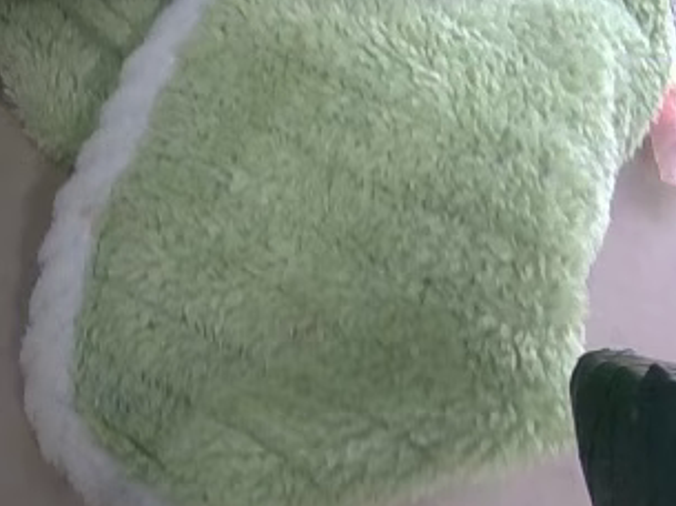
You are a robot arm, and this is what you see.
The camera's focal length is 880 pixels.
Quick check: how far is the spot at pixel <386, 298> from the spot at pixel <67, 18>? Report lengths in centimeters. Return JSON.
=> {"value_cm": 8.5}
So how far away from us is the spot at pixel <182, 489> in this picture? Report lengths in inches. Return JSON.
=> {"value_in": 4.9}
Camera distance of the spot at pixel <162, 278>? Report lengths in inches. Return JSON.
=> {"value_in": 5.1}
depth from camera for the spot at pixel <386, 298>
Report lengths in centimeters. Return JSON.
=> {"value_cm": 12.9}
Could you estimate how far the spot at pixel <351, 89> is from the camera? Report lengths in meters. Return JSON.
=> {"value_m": 0.144}
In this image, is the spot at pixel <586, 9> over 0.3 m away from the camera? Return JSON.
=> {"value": false}
